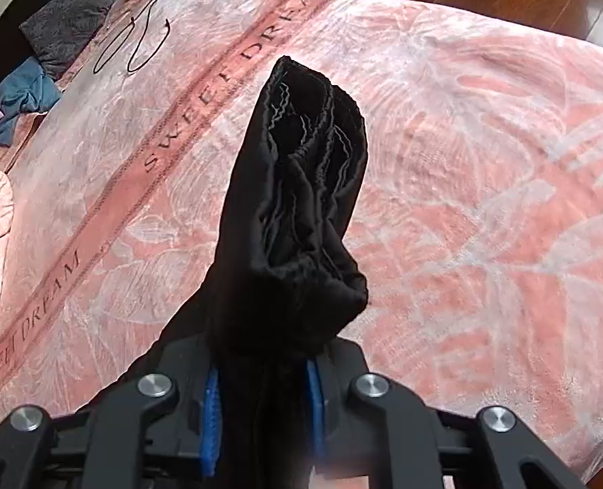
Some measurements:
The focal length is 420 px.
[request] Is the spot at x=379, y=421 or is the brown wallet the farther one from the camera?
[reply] I can't see the brown wallet here.
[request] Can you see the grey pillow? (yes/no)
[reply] Yes
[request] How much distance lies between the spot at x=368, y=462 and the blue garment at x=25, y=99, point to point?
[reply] I'd say 1637 mm.
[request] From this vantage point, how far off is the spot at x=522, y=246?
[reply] 235 mm or so.
